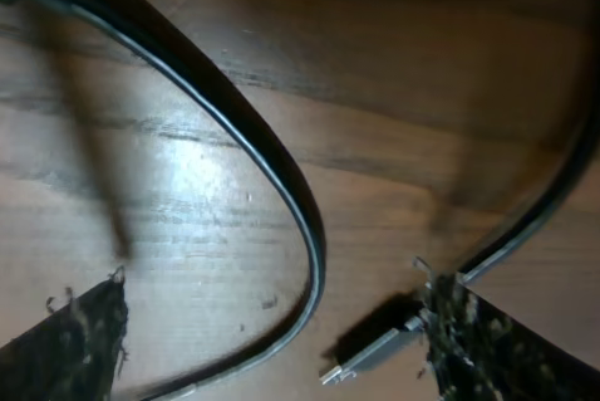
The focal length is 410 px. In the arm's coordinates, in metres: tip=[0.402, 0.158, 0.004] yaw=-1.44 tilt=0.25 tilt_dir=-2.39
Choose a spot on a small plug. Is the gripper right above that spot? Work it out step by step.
Small plug: at (387, 331)
Going straight down, the gripper lands at: (258, 270)
Offset right in the picture ≈ 0.040 m
Offset up in the picture ≈ -0.033 m
Picture right, in the arm's axes = (cos(yaw), sin(yaw)) = (cos(-1.44), sin(-1.44)) = (0.130, -0.991)
Picture up, in the arm's axes = (-sin(yaw), cos(yaw)) = (0.991, 0.130)
Move = offset right × picture right + offset up × picture up = 0.040 × (0.130, -0.991) + (-0.033) × (0.991, 0.130) = (-0.028, -0.044) m
Target = tip + move = (0.402, 0.158) + (-0.028, -0.044) = (0.374, 0.114) m
Length of the move = √((-0.028)² + (-0.044)²) = 0.052 m
Lined up (within 0.02 m)? 0.052 ≥ 0.02, so no
